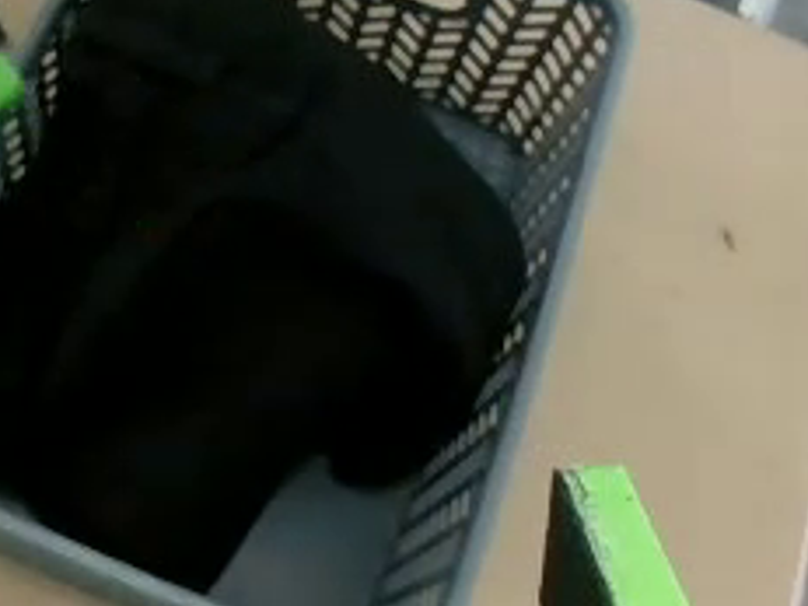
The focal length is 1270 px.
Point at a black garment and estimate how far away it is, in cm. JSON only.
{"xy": [243, 271], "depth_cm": 43.2}
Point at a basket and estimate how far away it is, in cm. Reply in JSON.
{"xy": [355, 583], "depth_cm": 51.6}
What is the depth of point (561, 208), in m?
0.481
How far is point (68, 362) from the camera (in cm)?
45.1
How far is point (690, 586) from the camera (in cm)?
53.5
